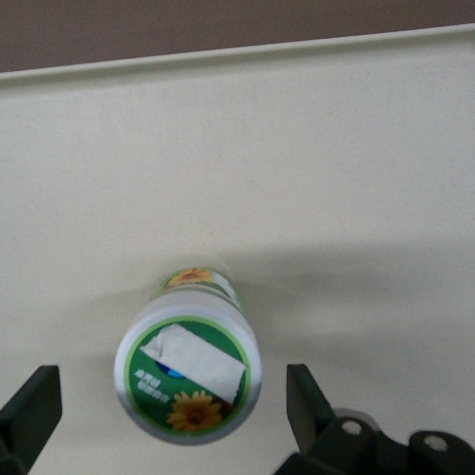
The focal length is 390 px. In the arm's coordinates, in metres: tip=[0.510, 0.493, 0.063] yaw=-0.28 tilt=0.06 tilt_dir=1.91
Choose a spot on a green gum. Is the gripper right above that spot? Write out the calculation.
Green gum: at (187, 380)
Spot straight below the gripper: (175, 367)
Error right in the picture ≈ 0.006 m
Error up in the picture ≈ 0.002 m
Picture right, in the arm's axes = (cos(yaw), sin(yaw)) = (cos(-0.28), sin(-0.28)) = (0.961, -0.276)
Picture up, in the arm's axes = (-sin(yaw), cos(yaw)) = (0.276, 0.961)
Move = error right × picture right + error up × picture up = 0.006 × (0.961, -0.276) + 0.002 × (0.276, 0.961) = (0.006, 0.000) m
Target = tip + move = (0.510, 0.493) + (0.006, 0.000) = (0.516, 0.493) m
Distance to move = √(0.006² + 0.000²) = 0.006 m
Lined up (within 0.02 m)? 0.006 < 0.02, so yes
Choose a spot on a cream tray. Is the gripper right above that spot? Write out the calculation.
Cream tray: at (395, 175)
Spot straight below the gripper: (175, 367)
Error right in the picture ≈ 0.117 m
Error up in the picture ≈ 0.081 m
Picture right, in the arm's axes = (cos(yaw), sin(yaw)) = (cos(-0.28), sin(-0.28)) = (0.961, -0.276)
Picture up, in the arm's axes = (-sin(yaw), cos(yaw)) = (0.276, 0.961)
Move = error right × picture right + error up × picture up = 0.117 × (0.961, -0.276) + 0.081 × (0.276, 0.961) = (0.135, 0.046) m
Target = tip + move = (0.510, 0.493) + (0.135, 0.046) = (0.645, 0.539) m
Distance to move = √(0.135² + 0.046²) = 0.143 m
Lined up (within 0.02 m)? 0.143 ≥ 0.02, so no
